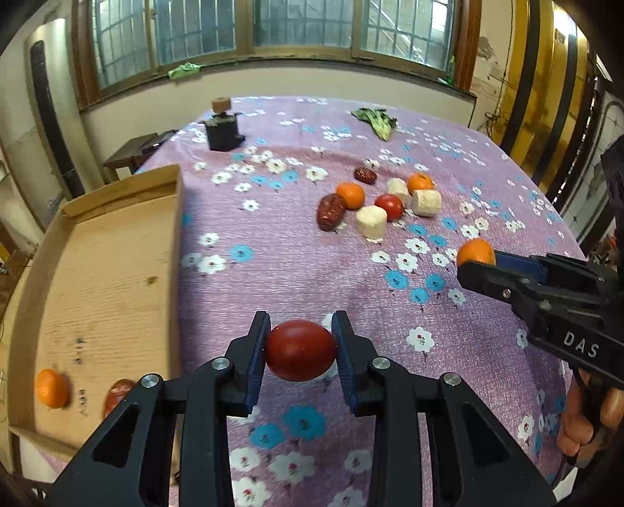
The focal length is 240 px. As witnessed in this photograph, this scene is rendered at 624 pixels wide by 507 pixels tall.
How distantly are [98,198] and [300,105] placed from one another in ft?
1.742

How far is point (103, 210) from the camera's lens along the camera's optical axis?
240 mm

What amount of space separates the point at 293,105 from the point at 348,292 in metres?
0.568

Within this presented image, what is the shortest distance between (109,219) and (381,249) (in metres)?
0.331

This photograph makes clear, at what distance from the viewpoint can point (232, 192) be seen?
0.937 feet

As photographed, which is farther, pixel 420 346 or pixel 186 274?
pixel 186 274

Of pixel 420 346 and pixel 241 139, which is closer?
pixel 420 346

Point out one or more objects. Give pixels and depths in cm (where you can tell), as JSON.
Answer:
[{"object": "smooth red tomato", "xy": [301, 350], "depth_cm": 9.4}, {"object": "shallow plywood tray", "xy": [116, 273], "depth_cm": 18.5}, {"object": "wrinkled dark-red date", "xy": [116, 396]}]

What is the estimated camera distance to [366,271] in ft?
0.682

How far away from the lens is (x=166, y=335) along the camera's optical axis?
4.79 inches

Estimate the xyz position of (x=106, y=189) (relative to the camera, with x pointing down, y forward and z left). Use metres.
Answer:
(-0.086, 0.227, 0.249)

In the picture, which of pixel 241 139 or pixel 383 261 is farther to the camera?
pixel 241 139

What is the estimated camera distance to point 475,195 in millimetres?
311

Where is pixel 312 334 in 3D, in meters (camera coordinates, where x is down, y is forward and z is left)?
(0.033, 0.098, -0.005)

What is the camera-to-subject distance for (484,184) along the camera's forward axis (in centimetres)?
33.9

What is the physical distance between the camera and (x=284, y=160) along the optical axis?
0.319 m

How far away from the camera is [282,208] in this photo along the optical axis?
0.872 ft

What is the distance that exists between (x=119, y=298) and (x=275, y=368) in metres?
0.166
